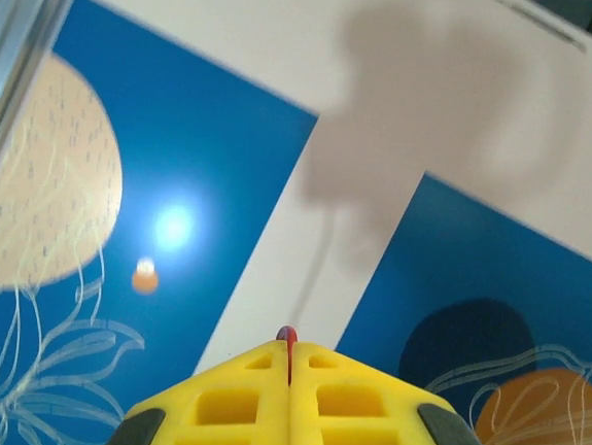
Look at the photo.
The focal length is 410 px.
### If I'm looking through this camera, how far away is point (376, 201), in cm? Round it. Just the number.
42

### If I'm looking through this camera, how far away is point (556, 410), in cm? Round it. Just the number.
47

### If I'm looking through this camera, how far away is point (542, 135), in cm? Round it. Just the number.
43

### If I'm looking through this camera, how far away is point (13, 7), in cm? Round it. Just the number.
32

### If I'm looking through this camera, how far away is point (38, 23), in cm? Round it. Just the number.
34

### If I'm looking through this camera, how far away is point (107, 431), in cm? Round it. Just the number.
41

